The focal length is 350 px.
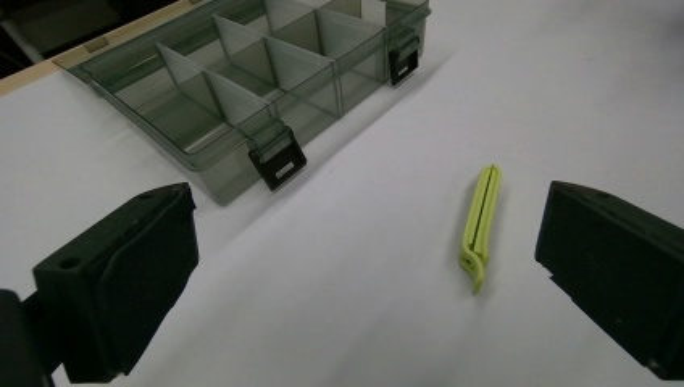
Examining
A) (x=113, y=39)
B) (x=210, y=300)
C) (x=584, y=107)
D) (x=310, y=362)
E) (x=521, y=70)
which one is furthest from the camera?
(x=113, y=39)

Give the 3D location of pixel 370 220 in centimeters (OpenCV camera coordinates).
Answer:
(1.5, 1.3, 17.2)

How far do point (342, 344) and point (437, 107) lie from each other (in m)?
0.160

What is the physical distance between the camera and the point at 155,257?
2.85 inches

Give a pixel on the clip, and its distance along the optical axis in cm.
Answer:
(479,226), 15.2 cm

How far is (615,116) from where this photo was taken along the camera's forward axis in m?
0.206

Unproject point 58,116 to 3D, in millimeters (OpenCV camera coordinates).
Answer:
(-219, -59, 270)

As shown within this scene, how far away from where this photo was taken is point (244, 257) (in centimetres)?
16.5

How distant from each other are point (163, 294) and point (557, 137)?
21.1 centimetres

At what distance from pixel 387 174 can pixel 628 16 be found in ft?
0.869

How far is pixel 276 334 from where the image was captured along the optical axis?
13.9 cm

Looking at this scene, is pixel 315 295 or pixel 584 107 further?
pixel 584 107

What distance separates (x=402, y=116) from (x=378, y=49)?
4.5 cm

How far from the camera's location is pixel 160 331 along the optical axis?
14.4cm

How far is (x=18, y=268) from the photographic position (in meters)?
0.175

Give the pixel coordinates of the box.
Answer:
(244,89)

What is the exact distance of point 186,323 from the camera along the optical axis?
14.6 centimetres

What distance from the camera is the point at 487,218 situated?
0.505ft

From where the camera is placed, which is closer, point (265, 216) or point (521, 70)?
point (265, 216)
